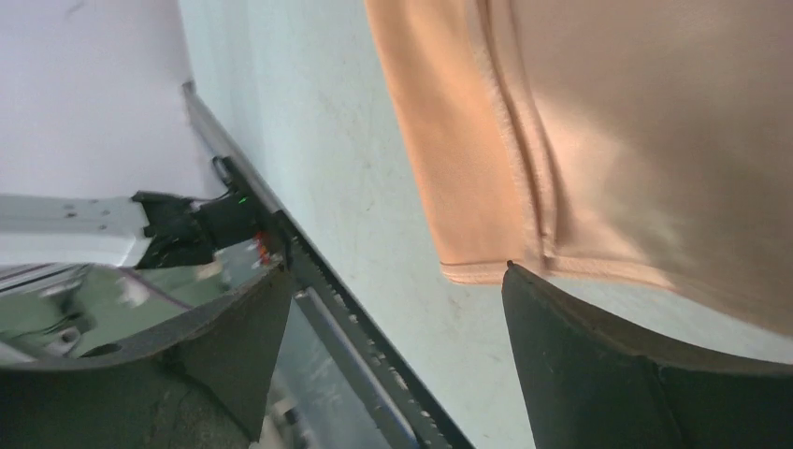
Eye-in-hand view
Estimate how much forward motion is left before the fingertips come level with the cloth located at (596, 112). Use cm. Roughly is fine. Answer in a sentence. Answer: Ignoring sideways offset, the cloth located at (596, 112) is ahead of the fingertips along the approach axis by 4 cm.
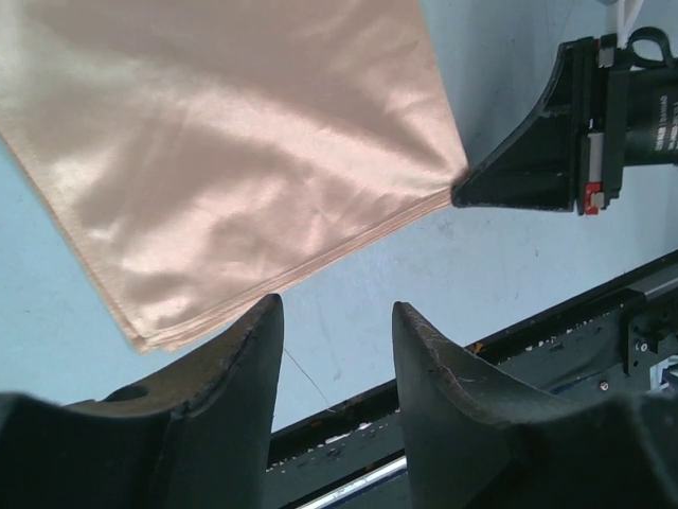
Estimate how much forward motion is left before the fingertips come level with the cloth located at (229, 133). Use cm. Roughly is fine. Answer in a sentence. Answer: Ignoring sideways offset, the cloth located at (229, 133) is ahead of the fingertips along the approach axis by 15 cm.
